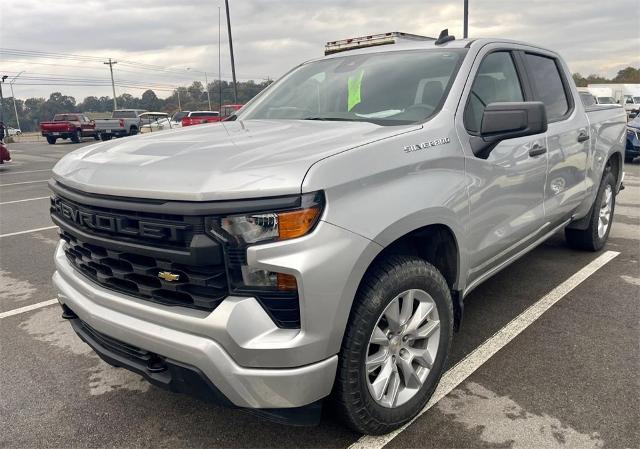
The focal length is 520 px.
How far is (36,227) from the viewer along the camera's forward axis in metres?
7.11

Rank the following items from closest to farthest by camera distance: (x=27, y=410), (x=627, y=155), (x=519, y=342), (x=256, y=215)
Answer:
1. (x=256, y=215)
2. (x=27, y=410)
3. (x=519, y=342)
4. (x=627, y=155)

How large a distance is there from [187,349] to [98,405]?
3.75 feet

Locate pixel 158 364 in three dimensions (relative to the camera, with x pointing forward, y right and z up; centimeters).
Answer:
(213, -66, -57)

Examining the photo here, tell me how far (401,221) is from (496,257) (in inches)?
46.6

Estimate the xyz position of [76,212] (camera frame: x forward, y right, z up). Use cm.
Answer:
(236, -110, 5)

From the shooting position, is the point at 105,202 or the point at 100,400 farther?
the point at 100,400

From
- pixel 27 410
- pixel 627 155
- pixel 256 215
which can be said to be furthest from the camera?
pixel 627 155

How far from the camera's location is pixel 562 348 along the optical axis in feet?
10.4

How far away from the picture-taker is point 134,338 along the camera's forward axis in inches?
82.6

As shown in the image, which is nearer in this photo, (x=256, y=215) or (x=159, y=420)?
(x=256, y=215)

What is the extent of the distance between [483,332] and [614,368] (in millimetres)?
766

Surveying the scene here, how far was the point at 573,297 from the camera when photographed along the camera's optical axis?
13.0 ft

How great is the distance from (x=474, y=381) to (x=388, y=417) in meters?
0.74

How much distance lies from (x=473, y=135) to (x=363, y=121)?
23.2 inches

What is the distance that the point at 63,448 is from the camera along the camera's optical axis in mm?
2395

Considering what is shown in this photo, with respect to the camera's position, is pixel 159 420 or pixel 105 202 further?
pixel 159 420

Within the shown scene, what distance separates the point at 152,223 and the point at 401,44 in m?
2.28

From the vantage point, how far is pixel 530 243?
365cm

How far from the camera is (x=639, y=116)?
13883 millimetres

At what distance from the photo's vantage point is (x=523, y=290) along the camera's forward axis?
4133mm

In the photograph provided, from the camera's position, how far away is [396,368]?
92.8 inches

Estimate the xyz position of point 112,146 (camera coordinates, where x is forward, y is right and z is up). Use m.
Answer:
(2.63, -1.05, 0.39)
